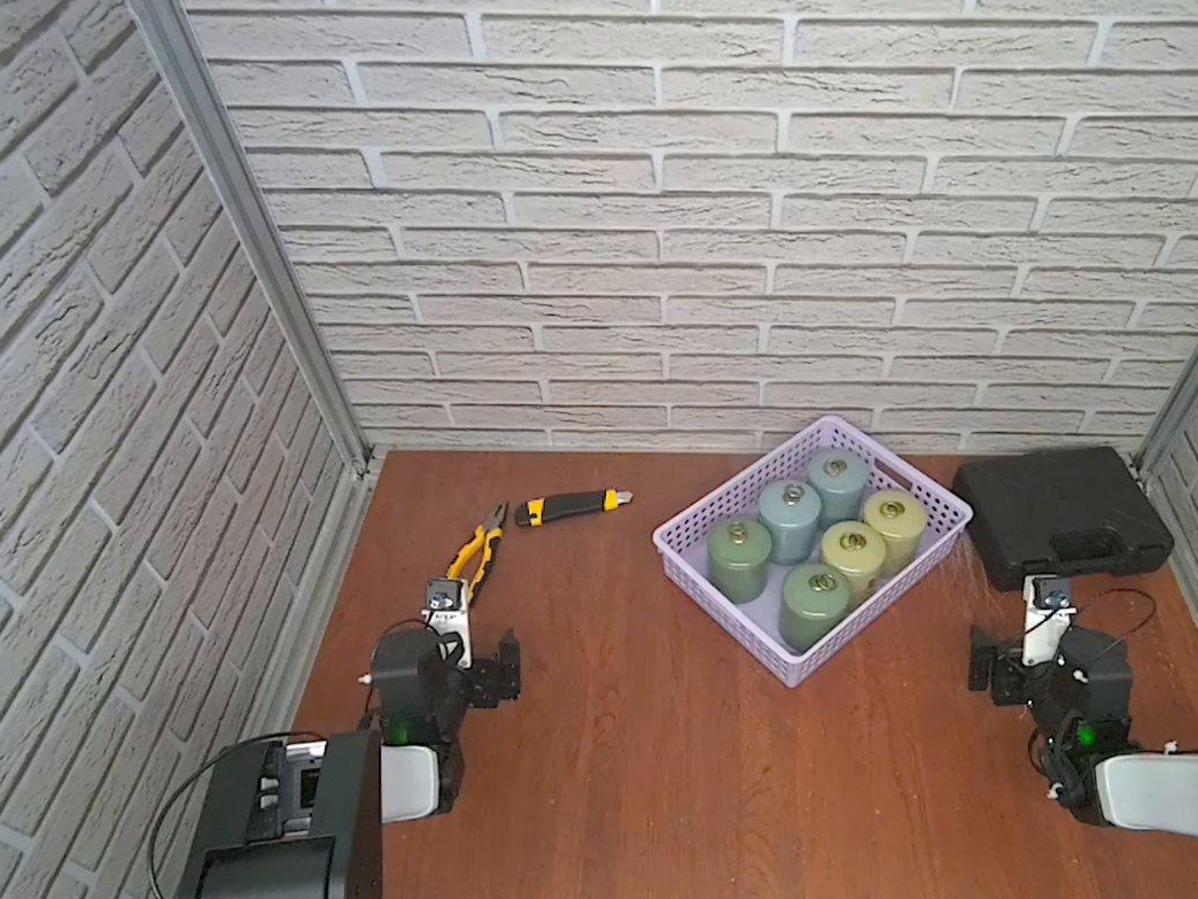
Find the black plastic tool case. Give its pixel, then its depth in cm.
(1052, 513), 109.7 cm
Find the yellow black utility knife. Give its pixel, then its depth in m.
(562, 503), 1.154 m
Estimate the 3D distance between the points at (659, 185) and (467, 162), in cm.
21.5
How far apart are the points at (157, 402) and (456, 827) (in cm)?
52.2
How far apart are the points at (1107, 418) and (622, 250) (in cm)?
74.0
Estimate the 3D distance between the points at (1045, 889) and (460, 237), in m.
0.978
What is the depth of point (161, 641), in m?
0.829
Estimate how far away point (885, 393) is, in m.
1.189
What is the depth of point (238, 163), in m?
0.910
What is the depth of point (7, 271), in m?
0.636
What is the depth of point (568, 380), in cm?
116.9
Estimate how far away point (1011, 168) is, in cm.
93.6
